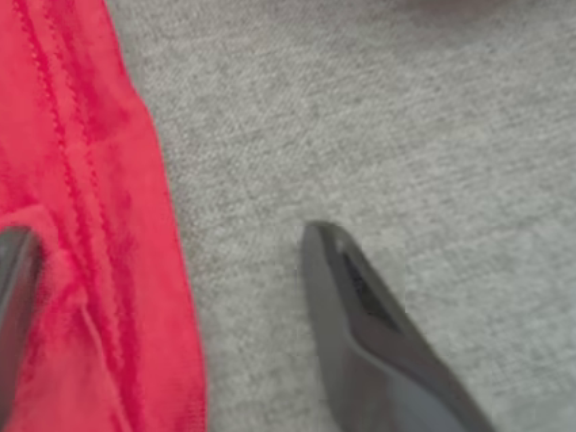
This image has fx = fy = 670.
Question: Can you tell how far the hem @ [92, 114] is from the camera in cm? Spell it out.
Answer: Eleven centimetres.

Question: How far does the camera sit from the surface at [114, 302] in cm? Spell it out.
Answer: Nine centimetres.

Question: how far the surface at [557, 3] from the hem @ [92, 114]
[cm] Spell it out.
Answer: Nine centimetres.

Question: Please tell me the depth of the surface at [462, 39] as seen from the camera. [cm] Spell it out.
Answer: Thirteen centimetres.

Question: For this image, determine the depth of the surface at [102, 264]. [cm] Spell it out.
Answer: Ten centimetres.

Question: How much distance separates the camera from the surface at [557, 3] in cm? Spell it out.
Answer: Fourteen centimetres.

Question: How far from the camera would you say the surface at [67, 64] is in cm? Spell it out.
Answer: Twelve centimetres.

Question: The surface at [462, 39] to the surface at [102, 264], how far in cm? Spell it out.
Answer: Eight centimetres.

